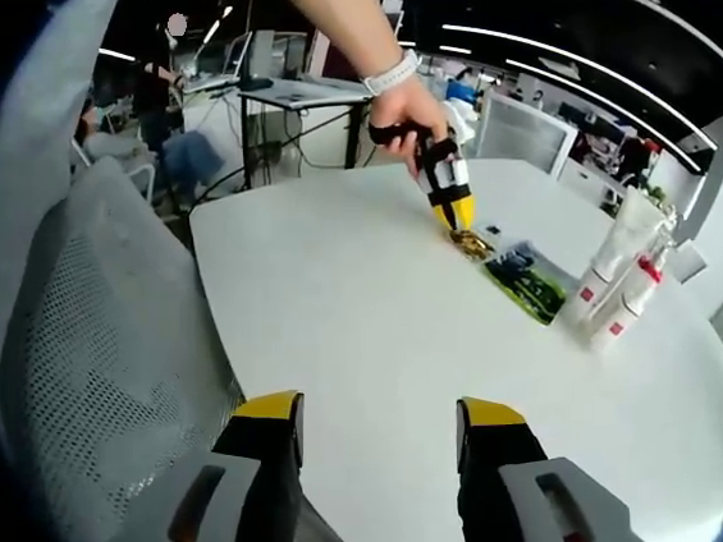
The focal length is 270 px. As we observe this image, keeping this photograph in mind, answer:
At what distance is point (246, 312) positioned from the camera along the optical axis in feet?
0.77

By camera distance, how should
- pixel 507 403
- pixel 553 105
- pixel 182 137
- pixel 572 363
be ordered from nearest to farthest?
pixel 507 403, pixel 572 363, pixel 182 137, pixel 553 105

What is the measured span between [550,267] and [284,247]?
1.240 feet

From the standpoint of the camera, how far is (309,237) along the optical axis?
32.7 cm

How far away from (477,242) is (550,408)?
248 millimetres

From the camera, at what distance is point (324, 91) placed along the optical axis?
541 mm

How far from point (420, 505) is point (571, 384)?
0.20 metres

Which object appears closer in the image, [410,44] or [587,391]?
[587,391]

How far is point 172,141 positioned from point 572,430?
1.83 m

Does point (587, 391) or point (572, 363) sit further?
point (572, 363)

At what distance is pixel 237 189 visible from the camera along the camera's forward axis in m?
1.56

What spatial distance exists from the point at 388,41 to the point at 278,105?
0.32 m

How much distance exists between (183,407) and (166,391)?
0.77 inches

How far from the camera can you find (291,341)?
218 mm

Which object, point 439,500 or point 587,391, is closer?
point 439,500

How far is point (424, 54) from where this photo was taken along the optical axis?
4.00 m

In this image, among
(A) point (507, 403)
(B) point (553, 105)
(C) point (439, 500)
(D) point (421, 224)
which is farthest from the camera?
(B) point (553, 105)

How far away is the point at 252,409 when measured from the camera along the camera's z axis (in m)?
0.09

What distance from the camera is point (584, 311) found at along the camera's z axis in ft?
0.77

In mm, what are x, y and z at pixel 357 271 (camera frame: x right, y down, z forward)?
(-4, 1, 291)

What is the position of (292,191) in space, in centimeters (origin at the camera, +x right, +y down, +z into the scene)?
(-11.1, -12.7, 41.0)

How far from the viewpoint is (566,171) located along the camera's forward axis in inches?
62.76

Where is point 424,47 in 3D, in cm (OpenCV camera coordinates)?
(114.1, -445.6, 391.4)
